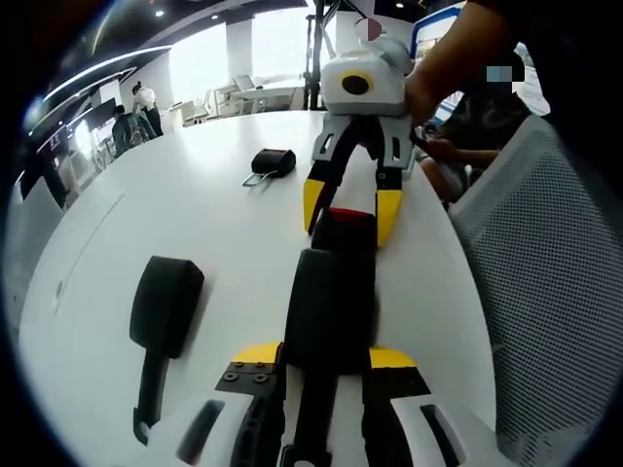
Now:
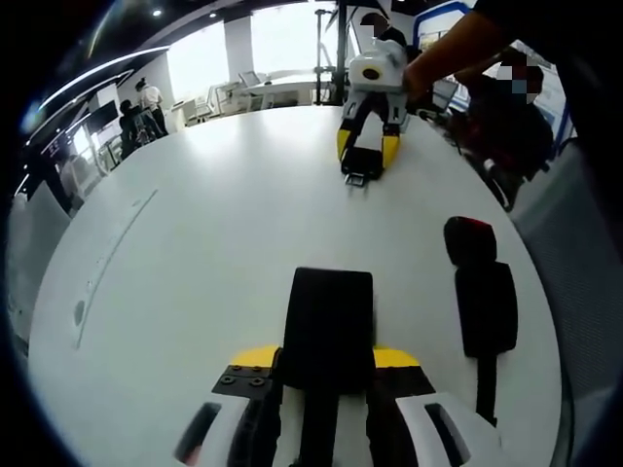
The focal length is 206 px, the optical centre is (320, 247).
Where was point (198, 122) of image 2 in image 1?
[194, 123]
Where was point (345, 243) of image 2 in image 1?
[220, 233]
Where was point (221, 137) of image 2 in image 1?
[186, 142]
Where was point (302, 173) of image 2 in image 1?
[222, 173]
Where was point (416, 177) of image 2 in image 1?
hidden
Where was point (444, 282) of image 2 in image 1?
hidden
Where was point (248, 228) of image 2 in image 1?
[164, 220]
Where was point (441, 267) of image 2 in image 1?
hidden
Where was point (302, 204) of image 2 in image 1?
[206, 200]
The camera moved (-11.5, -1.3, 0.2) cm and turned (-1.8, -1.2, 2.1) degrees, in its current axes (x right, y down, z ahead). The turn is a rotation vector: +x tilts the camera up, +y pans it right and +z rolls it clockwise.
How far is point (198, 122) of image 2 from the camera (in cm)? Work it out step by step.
Same point in image 1: (194, 123)
Lens distortion: too large to triangulate
Depth ≈ 269.9 cm
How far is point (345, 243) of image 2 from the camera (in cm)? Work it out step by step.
Same point in image 1: (220, 233)
Lens distortion: too large to triangulate
Depth ≈ 18.1 cm
